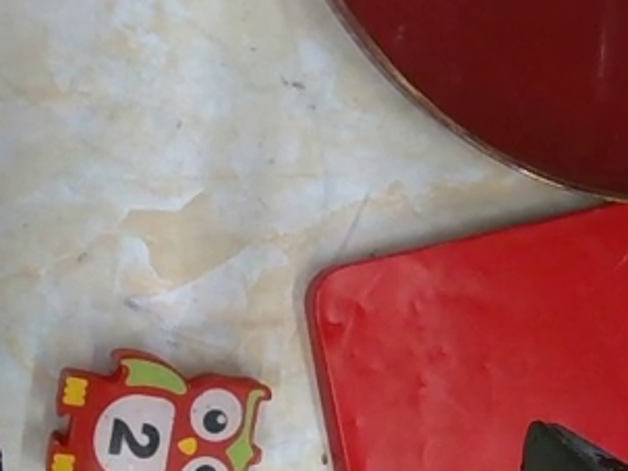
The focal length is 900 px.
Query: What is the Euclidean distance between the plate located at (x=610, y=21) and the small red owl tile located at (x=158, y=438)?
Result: It's about 23.0 centimetres.
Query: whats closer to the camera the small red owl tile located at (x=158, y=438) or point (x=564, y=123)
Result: the small red owl tile located at (x=158, y=438)
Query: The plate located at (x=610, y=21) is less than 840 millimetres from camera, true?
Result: Yes.
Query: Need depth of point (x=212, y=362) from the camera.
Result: 31.1 centimetres.
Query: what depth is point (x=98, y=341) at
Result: Roughly 30.0 centimetres from the viewpoint.
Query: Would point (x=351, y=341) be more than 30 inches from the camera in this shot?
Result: No.
